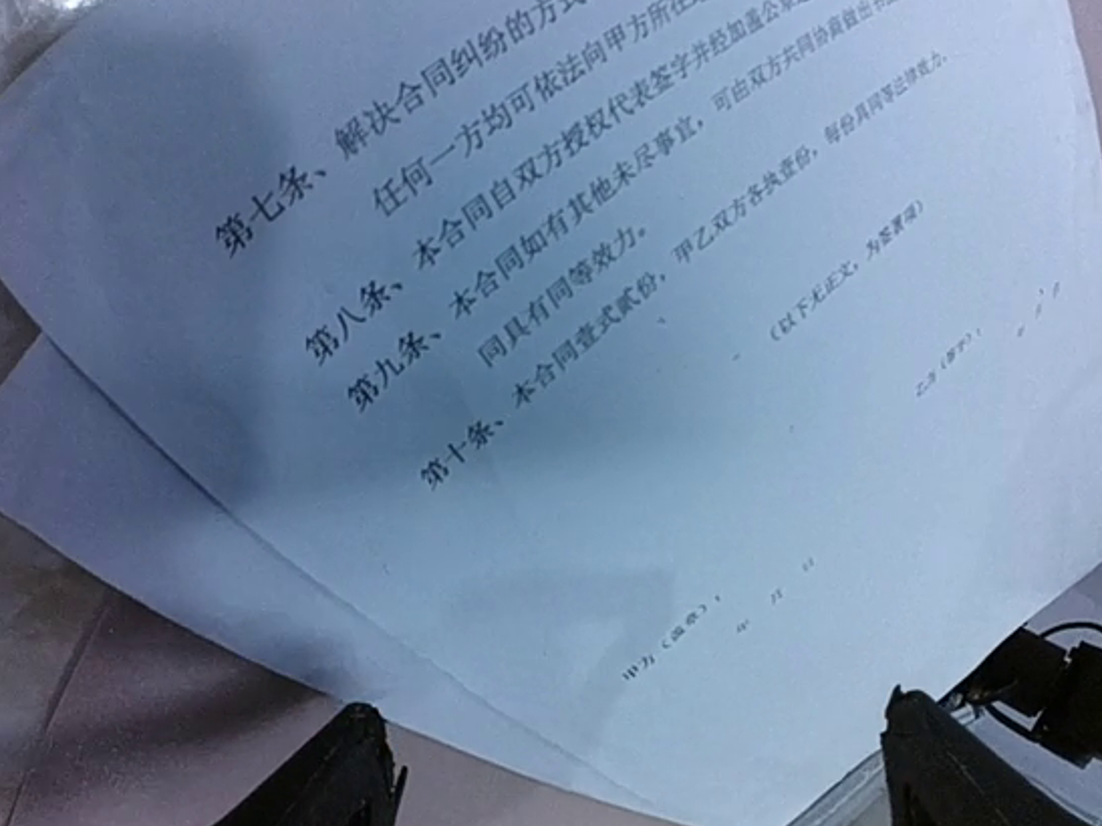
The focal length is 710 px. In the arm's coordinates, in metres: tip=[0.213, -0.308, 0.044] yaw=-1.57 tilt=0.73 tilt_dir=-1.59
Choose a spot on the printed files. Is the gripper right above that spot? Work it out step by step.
Printed files: at (645, 305)
Going straight down, the gripper lands at: (506, 622)
Error right in the image ≈ 0.032 m
Error up in the image ≈ 0.049 m
Image right, in the arm's axes = (cos(yaw), sin(yaw)) = (cos(-1.57), sin(-1.57)) = (0.001, -1.000)
Image up, in the arm's axes = (-sin(yaw), cos(yaw)) = (1.000, 0.001)
Move = error right × image right + error up × image up = 0.032 × (0.001, -1.000) + 0.049 × (1.000, 0.001) = (0.049, -0.032) m
Target = tip + move = (0.213, -0.308) + (0.049, -0.032) = (0.262, -0.340) m
Length of the move = √(0.049² + (-0.032)²) = 0.059 m
Lined up (within 0.02 m)? 0.059 ≥ 0.02, so no
